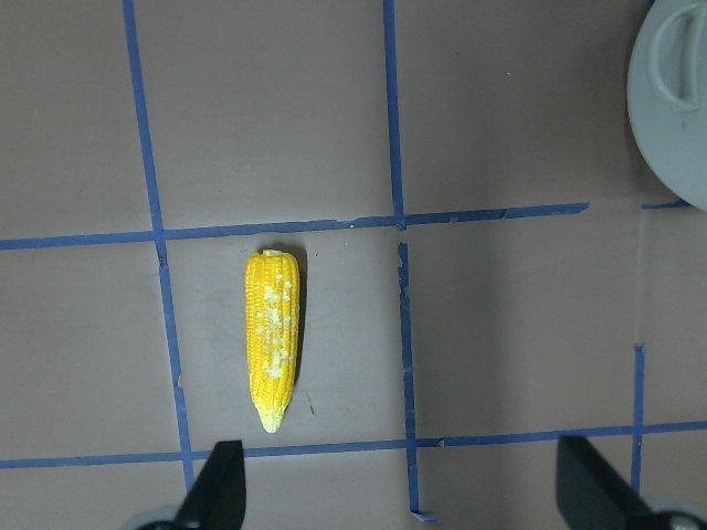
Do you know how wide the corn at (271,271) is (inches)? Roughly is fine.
approx. 2 in

